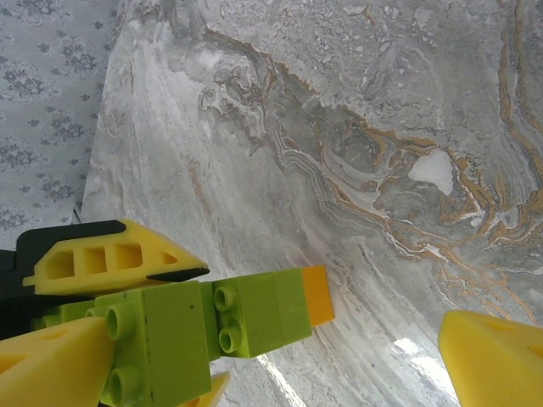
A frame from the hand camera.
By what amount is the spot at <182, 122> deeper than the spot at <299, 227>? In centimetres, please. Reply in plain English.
The spot at <182, 122> is 11.6 cm farther back.
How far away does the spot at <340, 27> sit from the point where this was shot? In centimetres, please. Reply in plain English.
I'd estimate 19.4 cm.
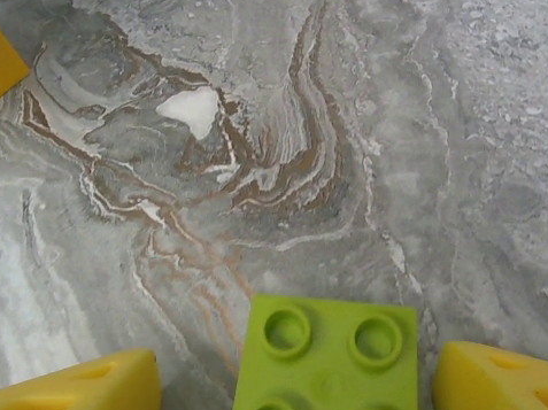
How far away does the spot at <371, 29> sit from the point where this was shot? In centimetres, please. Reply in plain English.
I'd estimate 15.2 cm.
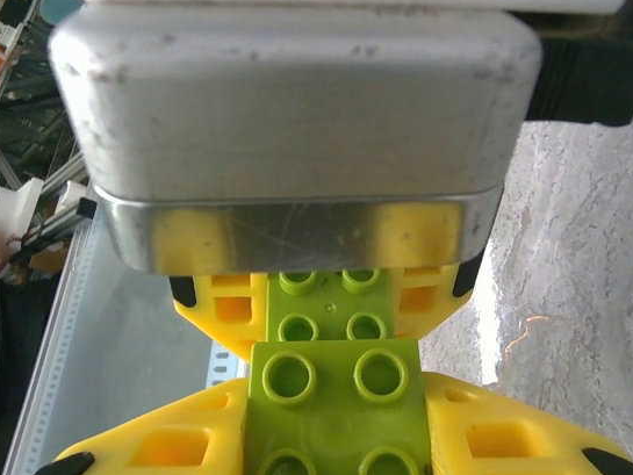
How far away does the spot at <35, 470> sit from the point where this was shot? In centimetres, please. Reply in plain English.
I'd estimate 6.2 cm.
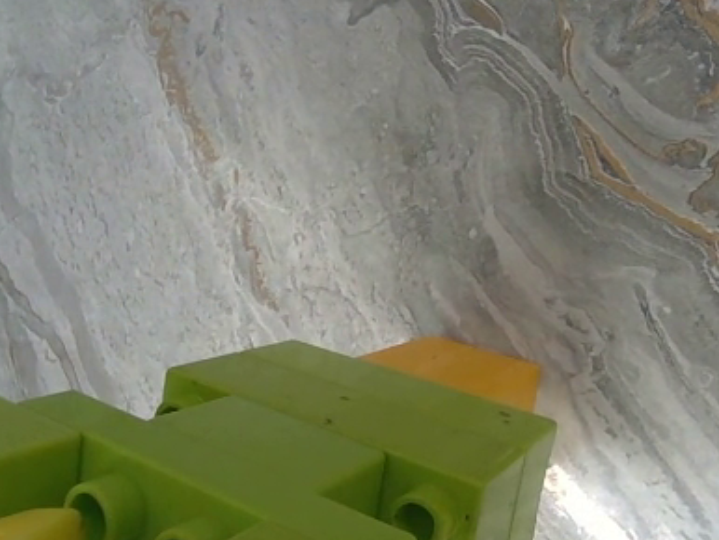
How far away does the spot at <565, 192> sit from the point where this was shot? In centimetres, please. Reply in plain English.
I'd estimate 17.2 cm.
